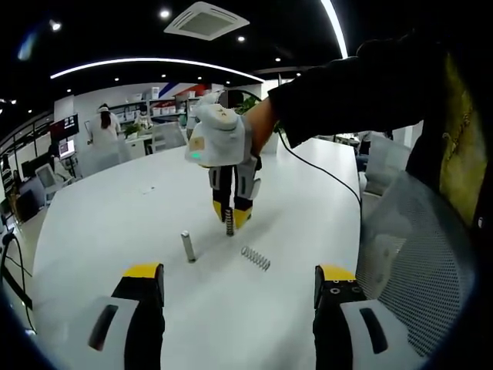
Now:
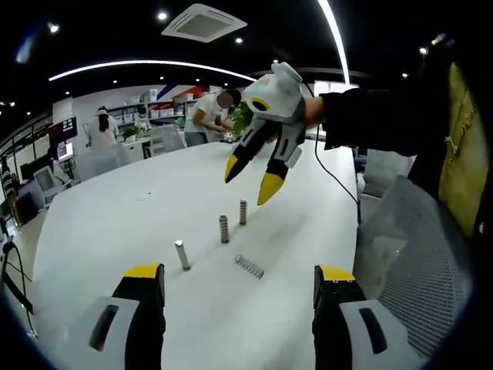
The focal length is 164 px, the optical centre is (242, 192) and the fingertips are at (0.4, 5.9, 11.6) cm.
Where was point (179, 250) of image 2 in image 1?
[184, 240]
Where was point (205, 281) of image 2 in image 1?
[210, 273]
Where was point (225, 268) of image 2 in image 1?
[230, 260]
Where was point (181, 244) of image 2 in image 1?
[187, 235]
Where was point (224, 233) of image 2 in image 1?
[229, 226]
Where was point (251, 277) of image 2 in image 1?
[257, 269]
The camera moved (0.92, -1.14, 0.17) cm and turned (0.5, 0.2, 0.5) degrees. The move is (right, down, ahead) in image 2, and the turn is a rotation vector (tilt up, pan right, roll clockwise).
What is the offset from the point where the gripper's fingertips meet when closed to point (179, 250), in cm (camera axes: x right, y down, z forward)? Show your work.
In image 1: (184, 240)
Lens distortion: small
With the camera's turn undone = (184, 240) rotated by (-0.5, -0.2, -0.5) degrees = (184, 242)
Parallax in y = 242 - 250 = -8 px, too small to triangulate
Estimated depth ~ 21.4 cm
Right of the camera ~ -9.2 cm
Down from the camera ~ 8.4 cm
Offset = (right, down, depth) - fingertips = (-9.2, 8.4, 21.4) - (0.4, 5.9, 11.6) = (-9.6, 2.5, 9.8) cm
Would the fingertips close on that exact spot? no
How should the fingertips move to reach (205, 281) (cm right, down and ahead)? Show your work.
In image 1: (210, 273)
Lens distortion: too large to triangulate
Estimated depth ~ 21.8 cm
Right of the camera ~ -5.7 cm
Down from the camera ~ 13.6 cm
Offset = (right, down, depth) - fingertips = (-5.7, 13.6, 21.8) - (0.4, 5.9, 11.6) = (-6.1, 7.7, 10.2) cm
Would the fingertips close on that exact spot? no
